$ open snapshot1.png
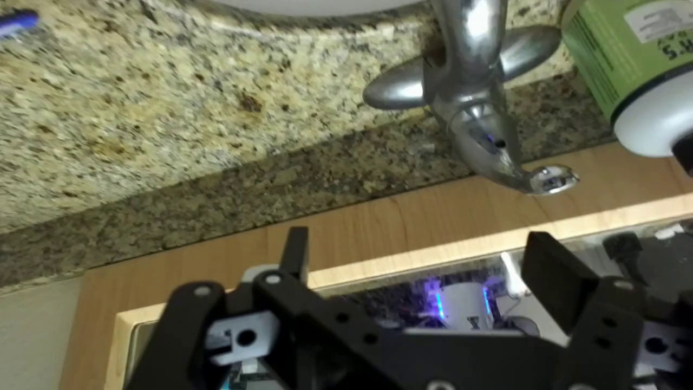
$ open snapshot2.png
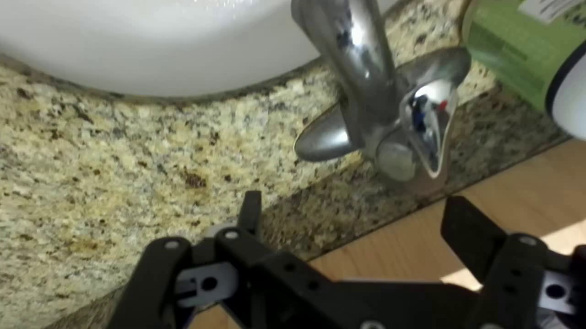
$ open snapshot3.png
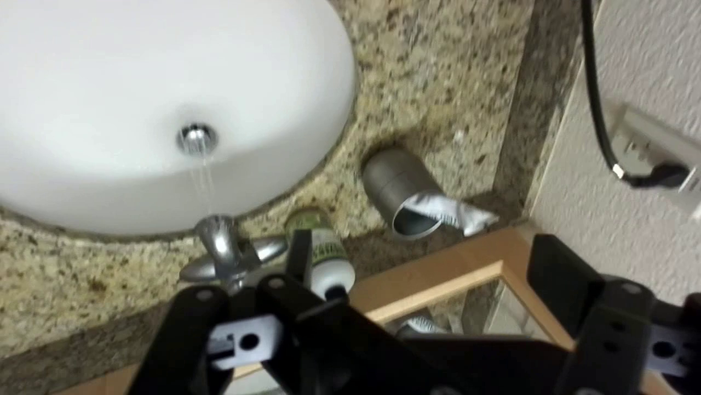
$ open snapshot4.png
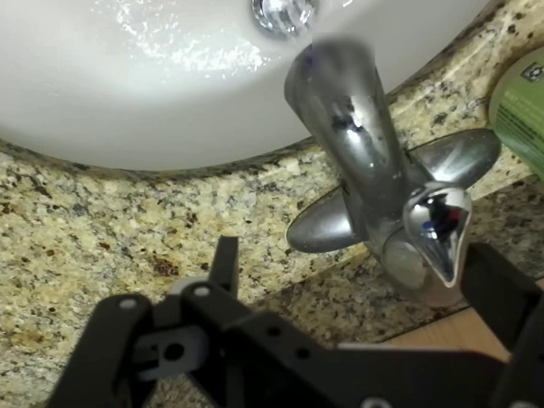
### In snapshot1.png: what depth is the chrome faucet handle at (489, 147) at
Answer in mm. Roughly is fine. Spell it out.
Two hundred sixty-five millimetres

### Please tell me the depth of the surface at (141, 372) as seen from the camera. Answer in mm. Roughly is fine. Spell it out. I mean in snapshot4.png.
One hundred nine millimetres

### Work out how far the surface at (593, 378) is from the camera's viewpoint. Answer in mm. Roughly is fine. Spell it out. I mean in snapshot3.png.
Seventy-three millimetres

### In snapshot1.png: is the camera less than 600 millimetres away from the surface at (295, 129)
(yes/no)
Yes

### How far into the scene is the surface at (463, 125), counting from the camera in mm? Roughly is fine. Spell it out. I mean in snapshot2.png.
Two hundred eighty millimetres

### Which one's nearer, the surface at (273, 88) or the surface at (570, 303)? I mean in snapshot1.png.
The surface at (570, 303)

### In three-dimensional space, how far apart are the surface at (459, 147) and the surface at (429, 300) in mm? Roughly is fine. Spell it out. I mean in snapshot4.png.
One hundred five millimetres

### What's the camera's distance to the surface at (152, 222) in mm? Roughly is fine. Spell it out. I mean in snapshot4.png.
Two hundred ninety millimetres

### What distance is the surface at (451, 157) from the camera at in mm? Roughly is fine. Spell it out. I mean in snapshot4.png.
Two hundred sixty-three millimetres

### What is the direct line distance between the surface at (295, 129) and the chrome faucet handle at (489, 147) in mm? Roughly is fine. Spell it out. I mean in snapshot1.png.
One hundred eighty-one millimetres

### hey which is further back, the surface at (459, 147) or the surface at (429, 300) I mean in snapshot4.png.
The surface at (459, 147)

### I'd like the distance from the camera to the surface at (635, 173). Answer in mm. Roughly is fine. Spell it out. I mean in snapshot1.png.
Two hundred ninety-one millimetres

